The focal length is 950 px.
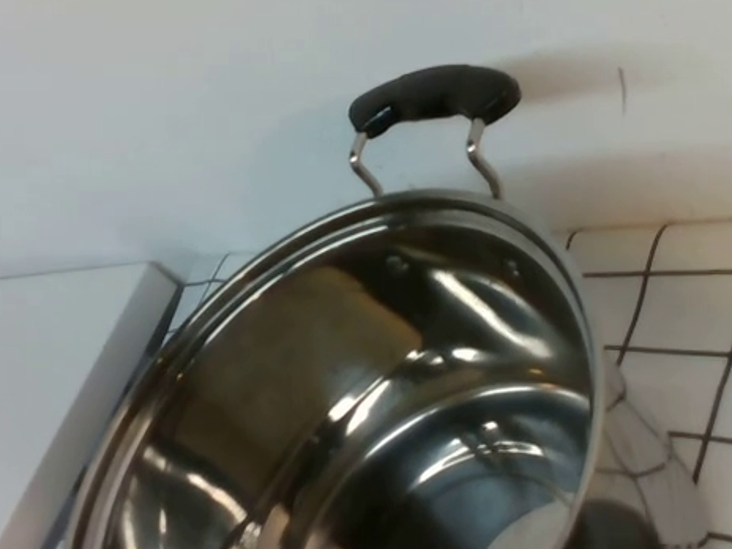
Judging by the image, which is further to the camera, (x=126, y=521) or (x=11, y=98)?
(x=11, y=98)

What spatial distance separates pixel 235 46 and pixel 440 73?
0.427ft

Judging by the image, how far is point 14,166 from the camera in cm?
65.9

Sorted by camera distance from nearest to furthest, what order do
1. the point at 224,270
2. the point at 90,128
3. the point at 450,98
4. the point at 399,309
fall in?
1. the point at 450,98
2. the point at 399,309
3. the point at 90,128
4. the point at 224,270

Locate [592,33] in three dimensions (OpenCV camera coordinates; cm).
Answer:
(8.9, -9.4, 38.4)

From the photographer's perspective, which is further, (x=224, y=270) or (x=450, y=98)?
(x=224, y=270)

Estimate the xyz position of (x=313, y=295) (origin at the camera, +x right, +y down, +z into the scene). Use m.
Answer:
(-0.024, 0.010, 0.434)

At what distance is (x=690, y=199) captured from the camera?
1.490 ft

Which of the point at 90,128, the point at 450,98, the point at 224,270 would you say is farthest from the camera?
the point at 224,270

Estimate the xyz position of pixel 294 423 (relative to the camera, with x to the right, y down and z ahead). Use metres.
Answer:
(-0.035, 0.073, 0.463)

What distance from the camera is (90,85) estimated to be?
1.748 ft

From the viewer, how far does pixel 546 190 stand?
1.580ft

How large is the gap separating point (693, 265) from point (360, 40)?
18.6 centimetres

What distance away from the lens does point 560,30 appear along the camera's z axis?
387 mm

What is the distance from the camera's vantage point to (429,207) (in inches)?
15.02

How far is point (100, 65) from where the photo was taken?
0.51 meters

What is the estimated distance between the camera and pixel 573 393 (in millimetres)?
414

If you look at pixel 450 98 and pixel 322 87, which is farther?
pixel 322 87

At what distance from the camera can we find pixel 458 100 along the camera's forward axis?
36.4 centimetres

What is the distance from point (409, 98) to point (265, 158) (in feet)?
0.57

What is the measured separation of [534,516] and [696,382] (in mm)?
91

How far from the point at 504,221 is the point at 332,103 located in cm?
15.4

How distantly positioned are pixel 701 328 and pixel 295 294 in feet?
0.60
